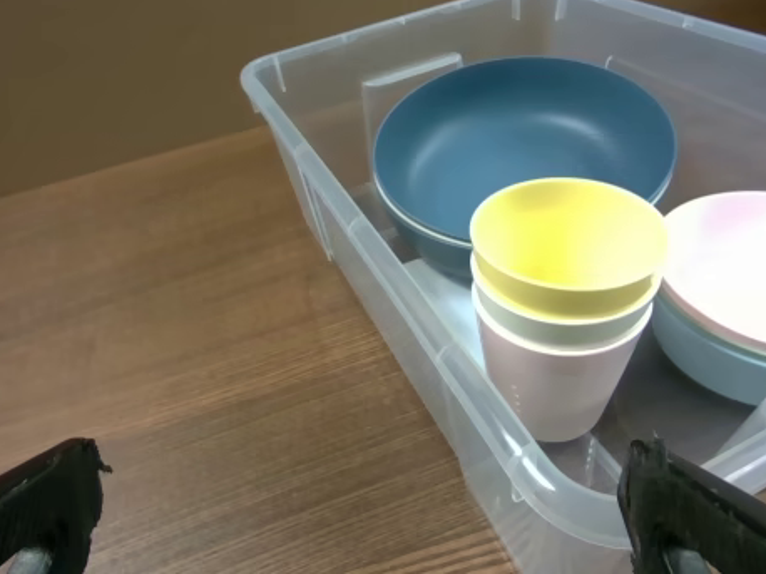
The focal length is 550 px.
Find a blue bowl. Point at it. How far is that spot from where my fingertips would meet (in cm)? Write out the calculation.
Where the fingertips would meet: at (358, 465), depth ≈ 9.5 cm
Blue bowl: at (514, 121), depth ≈ 43.0 cm
Forward = object depth - fingertip depth = 43.0 - 9.5 = 33.5 cm
Right of the fingertips ≈ 12.0 cm
Down from the fingertips ≈ -15.4 cm
Distance = √(forward² + right² + down²) = √(33.5² + 12.0² + (-15.4)²) = 38.8 cm
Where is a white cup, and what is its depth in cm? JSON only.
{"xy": [554, 382], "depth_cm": 23.0}
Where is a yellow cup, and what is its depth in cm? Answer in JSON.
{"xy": [569, 236], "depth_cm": 24.4}
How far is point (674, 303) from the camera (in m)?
0.259
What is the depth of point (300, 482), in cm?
29.3
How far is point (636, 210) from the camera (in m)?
0.223
